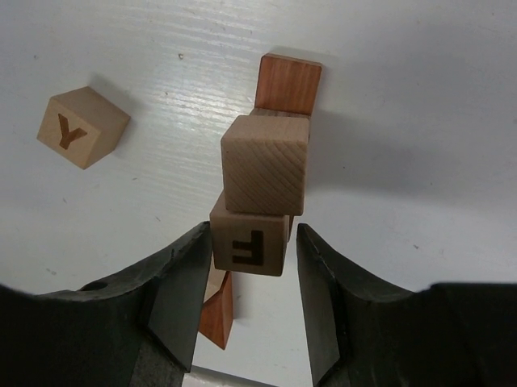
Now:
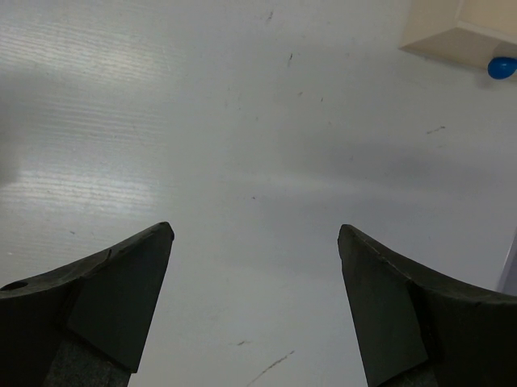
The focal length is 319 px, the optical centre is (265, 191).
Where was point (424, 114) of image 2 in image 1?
out of view
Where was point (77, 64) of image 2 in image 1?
out of view
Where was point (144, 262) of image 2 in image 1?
on the gripper
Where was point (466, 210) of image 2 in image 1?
out of view
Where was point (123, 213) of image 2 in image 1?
[502, 233]
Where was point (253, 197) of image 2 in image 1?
out of view
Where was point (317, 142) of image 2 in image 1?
out of view
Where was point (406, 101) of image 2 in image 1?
out of view
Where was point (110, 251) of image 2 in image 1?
on the gripper
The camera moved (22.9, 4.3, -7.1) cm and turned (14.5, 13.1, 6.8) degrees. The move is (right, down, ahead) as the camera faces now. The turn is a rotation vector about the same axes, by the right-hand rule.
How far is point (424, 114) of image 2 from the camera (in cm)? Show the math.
Same point in image 1: out of view, so can't triangulate
Depth by eye ≈ 28.9 cm
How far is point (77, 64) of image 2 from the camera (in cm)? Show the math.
Same point in image 1: out of view, so can't triangulate
Depth by eye ≈ 24.7 cm
